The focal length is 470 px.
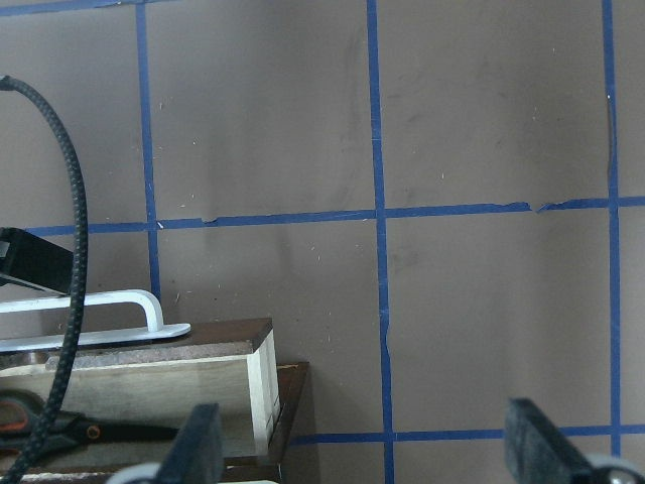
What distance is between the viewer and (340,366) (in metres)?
0.50

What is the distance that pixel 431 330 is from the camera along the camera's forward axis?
1.620ft

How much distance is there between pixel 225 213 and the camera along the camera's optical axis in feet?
1.63

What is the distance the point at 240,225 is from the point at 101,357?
197 mm

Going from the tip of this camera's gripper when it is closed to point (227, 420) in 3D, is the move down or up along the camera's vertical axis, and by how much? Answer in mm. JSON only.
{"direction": "down", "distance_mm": 82}

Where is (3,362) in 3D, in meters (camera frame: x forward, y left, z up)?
(0.361, 0.249, -0.092)

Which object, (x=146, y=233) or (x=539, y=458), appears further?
(x=146, y=233)

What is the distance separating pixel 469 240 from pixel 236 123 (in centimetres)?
27.2

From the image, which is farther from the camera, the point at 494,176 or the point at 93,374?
the point at 494,176

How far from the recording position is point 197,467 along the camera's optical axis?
12.0 cm

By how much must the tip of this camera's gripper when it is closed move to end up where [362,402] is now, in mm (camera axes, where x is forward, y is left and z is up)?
(341, -29, -113)

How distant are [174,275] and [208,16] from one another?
27.5cm

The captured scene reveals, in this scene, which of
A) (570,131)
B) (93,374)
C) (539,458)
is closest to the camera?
(539,458)

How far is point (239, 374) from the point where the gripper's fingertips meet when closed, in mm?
232

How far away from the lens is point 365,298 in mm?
495

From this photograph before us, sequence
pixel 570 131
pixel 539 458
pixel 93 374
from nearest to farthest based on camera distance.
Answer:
pixel 539 458 < pixel 93 374 < pixel 570 131

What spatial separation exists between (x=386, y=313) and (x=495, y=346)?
4.68 inches

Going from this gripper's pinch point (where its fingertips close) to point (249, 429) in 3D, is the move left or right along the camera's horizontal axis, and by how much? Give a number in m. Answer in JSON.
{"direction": "left", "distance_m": 0.069}

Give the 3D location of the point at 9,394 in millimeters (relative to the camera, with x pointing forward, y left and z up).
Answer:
(367, 248, -119)

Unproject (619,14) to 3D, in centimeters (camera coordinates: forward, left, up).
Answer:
(46.8, -29.8, 23.1)

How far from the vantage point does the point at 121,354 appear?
35.1 cm

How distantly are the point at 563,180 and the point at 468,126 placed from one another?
0.370ft

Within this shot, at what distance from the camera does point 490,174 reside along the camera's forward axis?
0.48 metres

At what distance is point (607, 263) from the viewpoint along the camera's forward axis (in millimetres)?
481

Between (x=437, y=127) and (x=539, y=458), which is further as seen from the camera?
(x=437, y=127)

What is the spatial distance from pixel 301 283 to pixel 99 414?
22.1 cm

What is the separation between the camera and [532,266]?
48.5cm
